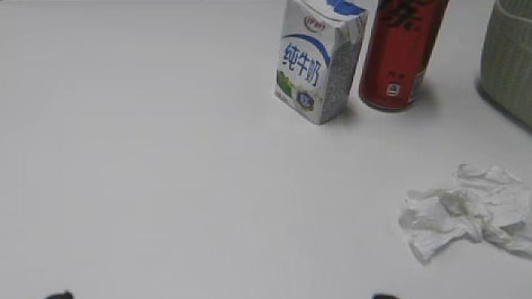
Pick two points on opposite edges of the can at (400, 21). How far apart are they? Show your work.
Physical size ≈ 5.2 cm
Edges: (376, 14), (436, 32)
Apparent size = √((436 - 376)² + (32 - 14)²) = 63 px
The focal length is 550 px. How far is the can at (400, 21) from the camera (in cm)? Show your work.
Depth = focal length × physical size / apparent size = 550 × 5.2 / 63 = 45.4 cm
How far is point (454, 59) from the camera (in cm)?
59.2
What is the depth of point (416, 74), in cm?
50.2
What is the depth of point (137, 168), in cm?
48.0
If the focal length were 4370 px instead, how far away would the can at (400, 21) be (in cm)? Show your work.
Depth = focal length × physical size / apparent size = 4370 × 5.2 / 63 = 360.7 cm
